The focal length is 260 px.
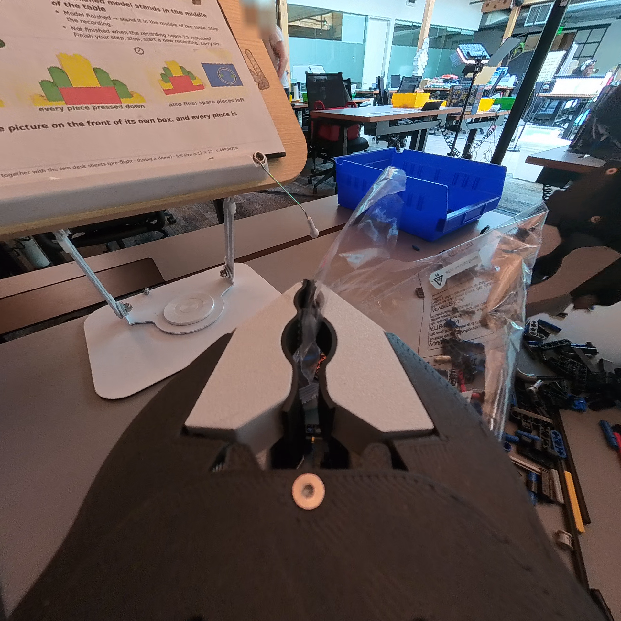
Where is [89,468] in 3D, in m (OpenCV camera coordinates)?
(-0.174, 0.124, 0.205)

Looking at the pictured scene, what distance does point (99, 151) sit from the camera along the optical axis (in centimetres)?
19.3

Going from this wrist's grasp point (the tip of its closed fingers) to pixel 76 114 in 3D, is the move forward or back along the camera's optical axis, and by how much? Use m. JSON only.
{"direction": "forward", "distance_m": 0.039}

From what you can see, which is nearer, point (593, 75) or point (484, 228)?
point (484, 228)

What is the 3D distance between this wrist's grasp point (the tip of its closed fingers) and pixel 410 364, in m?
0.083

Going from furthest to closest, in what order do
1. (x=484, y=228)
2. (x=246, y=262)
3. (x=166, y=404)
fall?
(x=484, y=228)
(x=246, y=262)
(x=166, y=404)

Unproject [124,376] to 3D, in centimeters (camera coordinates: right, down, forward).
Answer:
(-19.0, 6.7, 26.6)

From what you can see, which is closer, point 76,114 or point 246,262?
point 76,114

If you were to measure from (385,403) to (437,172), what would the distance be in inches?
27.76

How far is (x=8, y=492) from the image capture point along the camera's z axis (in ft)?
0.634

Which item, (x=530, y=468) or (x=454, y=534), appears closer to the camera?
(x=454, y=534)

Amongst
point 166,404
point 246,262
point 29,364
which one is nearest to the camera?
point 166,404

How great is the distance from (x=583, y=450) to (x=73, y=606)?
0.322 meters

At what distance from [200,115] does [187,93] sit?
0.068 ft

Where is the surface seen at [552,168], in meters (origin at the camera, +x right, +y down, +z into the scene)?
(1.206, -0.711, 1.300)

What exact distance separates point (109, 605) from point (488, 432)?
77mm

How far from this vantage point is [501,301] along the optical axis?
0.511ft

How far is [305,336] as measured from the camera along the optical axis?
11.5 centimetres

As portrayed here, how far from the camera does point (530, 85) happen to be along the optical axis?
1.081 metres

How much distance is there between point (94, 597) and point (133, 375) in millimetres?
275

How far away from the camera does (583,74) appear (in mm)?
4377

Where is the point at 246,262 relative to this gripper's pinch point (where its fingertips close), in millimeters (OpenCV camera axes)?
(-109, -66, 291)

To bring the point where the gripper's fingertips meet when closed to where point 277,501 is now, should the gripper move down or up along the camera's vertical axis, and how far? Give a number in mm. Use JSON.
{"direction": "down", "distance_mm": 50}

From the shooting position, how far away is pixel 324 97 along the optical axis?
2.623 meters

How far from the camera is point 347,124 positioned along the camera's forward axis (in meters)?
2.177

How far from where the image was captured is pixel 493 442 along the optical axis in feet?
0.200

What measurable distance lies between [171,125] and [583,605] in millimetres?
311
